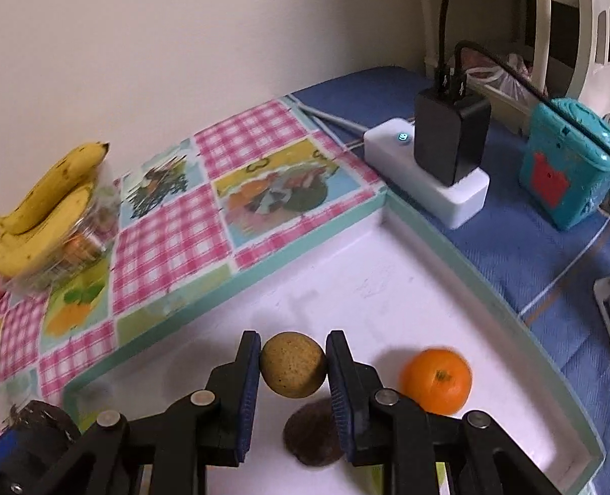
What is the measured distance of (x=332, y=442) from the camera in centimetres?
12.5

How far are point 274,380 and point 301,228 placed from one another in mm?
146

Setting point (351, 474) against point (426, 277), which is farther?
point (426, 277)

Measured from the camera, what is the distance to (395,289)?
0.193m

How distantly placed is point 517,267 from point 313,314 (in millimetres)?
151

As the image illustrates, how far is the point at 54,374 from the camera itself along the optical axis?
20.5 cm

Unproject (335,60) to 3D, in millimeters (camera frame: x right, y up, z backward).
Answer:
(47, 276, -393)

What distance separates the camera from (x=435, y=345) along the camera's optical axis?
0.166 metres

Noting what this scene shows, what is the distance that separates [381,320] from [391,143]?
153 mm

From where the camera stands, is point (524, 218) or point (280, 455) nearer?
point (280, 455)

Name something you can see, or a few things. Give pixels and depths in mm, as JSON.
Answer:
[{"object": "speckled tan ball", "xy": [293, 364], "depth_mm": 104}, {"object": "tray", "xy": [366, 275], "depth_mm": 204}, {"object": "bright orange mandarin", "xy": [436, 381], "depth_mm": 127}]

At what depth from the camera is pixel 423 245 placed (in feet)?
0.636

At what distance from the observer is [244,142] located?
34.6 cm

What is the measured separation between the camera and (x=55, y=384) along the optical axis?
0.653ft

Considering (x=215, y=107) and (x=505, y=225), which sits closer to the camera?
(x=505, y=225)

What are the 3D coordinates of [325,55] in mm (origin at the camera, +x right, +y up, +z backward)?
(32, 277, -384)

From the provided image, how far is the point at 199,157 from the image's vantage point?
1.154 ft

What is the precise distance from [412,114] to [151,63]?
32.4cm
